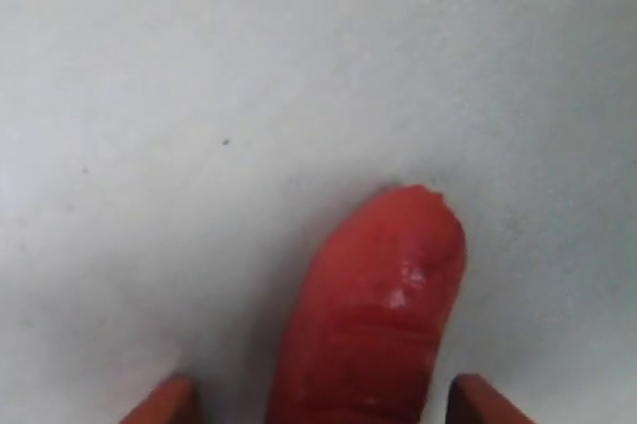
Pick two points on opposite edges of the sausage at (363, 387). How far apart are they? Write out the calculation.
True size ~ 2.6 cm
Edges: (278, 366), (424, 402)
Size in the image = sqrt((424 - 278)**2 + (402 - 366)**2) = 150 px
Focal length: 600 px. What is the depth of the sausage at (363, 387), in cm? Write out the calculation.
Depth = focal length * true size / size in the image = 600 * 2.6 / 150 = 10.4 cm
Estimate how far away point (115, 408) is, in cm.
11.6
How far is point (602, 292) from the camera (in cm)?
13.3
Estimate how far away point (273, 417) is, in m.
0.104
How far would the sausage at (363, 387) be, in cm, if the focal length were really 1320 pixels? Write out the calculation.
Depth = focal length * true size / size in the image = 1320 * 2.6 / 150 = 22.9 cm
